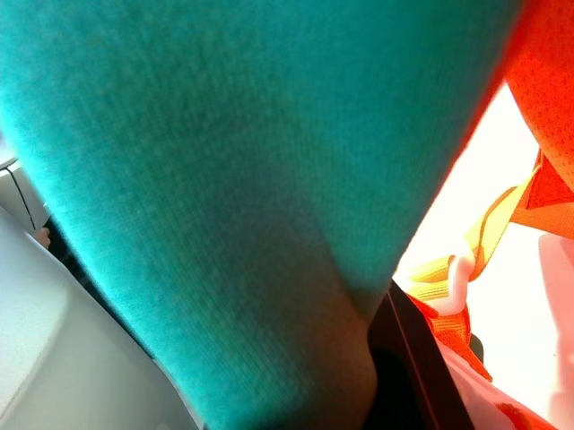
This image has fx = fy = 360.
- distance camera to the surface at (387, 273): 2.5 inches
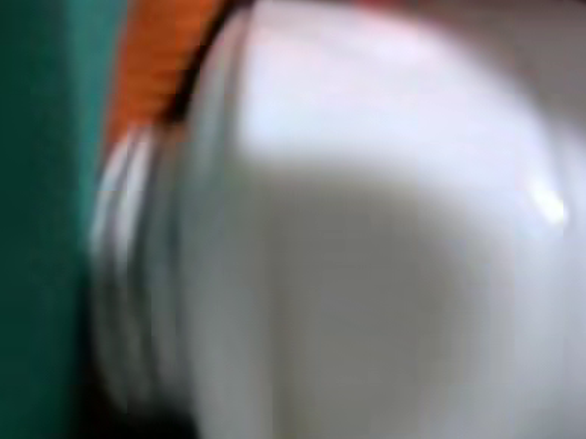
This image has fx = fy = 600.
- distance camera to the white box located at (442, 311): 5.7 inches
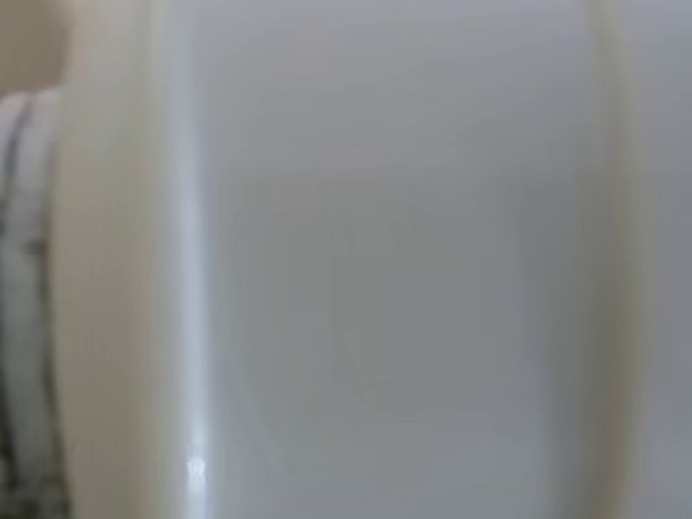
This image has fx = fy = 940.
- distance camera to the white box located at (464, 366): 3.0 inches
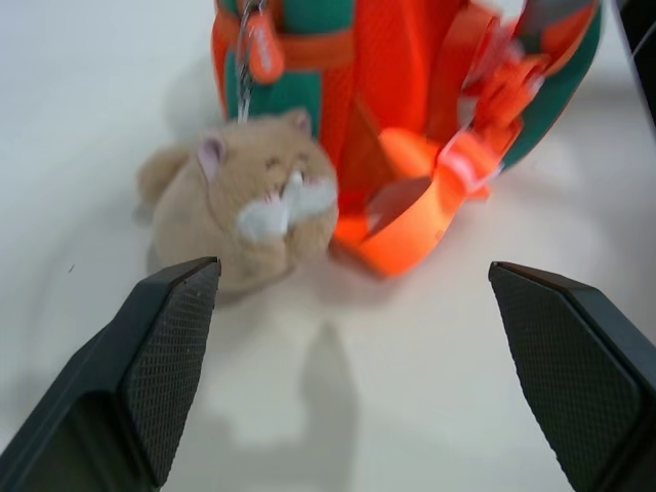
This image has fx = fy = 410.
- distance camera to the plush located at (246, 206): 6.5 inches
